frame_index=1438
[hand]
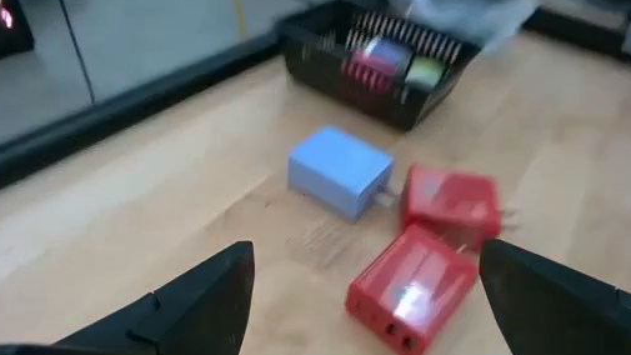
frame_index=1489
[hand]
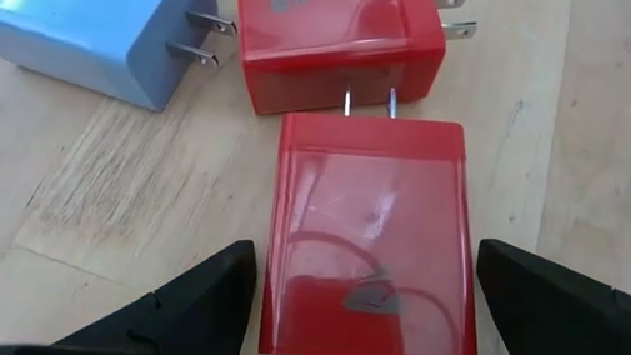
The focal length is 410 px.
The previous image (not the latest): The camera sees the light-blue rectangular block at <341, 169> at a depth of 25.3 centimetres.
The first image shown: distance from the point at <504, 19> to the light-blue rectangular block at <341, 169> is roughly 30.6 centimetres
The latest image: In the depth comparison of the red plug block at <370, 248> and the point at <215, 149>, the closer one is the red plug block at <370, 248>.
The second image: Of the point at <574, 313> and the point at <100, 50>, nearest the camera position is the point at <574, 313>.
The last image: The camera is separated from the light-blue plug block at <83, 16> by 10.5 centimetres.
